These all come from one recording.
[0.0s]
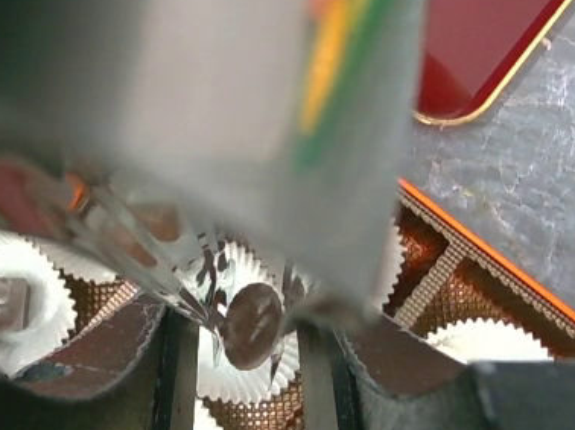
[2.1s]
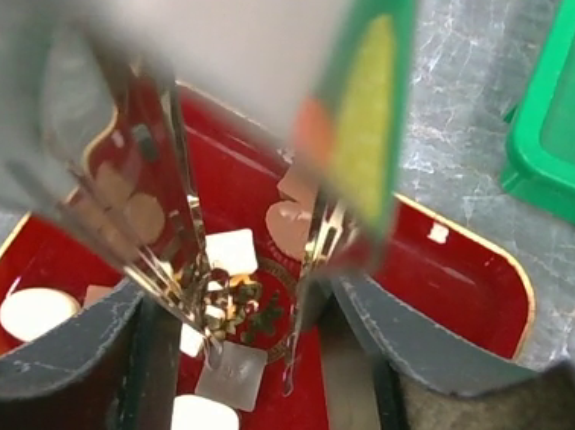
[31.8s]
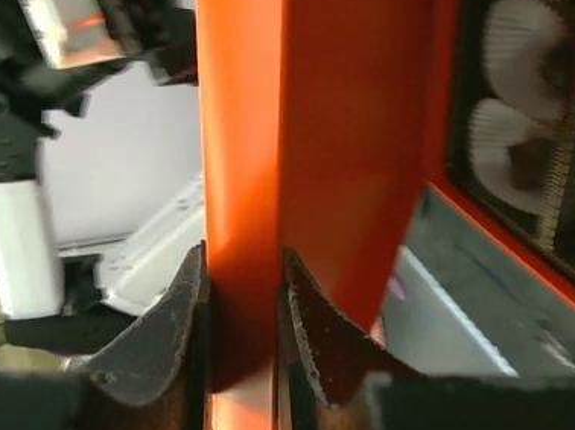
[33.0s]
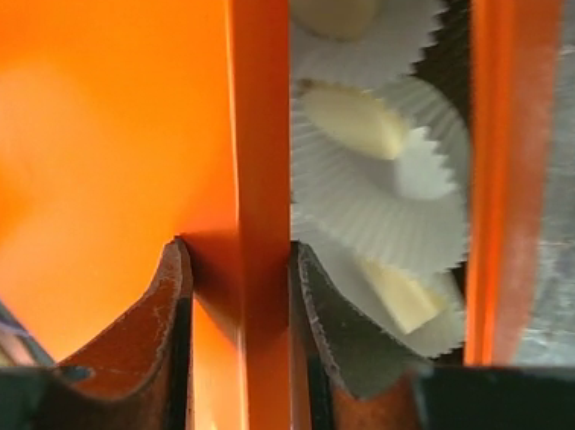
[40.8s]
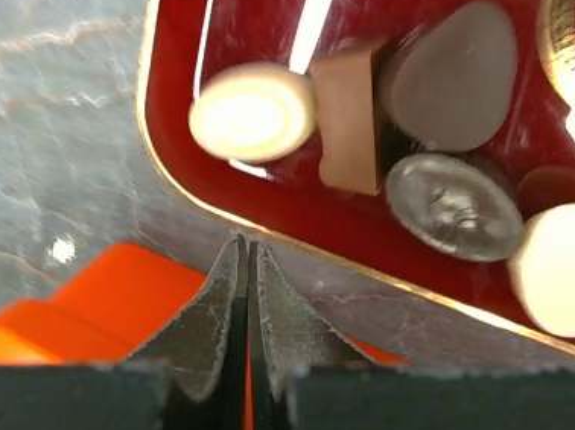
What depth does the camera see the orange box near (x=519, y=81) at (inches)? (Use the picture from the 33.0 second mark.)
5.4 inches
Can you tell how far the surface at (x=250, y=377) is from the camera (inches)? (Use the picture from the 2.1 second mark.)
10.9 inches
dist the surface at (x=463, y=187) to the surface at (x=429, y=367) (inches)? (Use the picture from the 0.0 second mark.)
10.4 inches
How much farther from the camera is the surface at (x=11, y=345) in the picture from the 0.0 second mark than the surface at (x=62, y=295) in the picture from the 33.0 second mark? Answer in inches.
3.2 inches
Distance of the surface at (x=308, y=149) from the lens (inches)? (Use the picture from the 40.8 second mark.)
6.8 inches
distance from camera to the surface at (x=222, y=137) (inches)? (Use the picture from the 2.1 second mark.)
12.9 inches
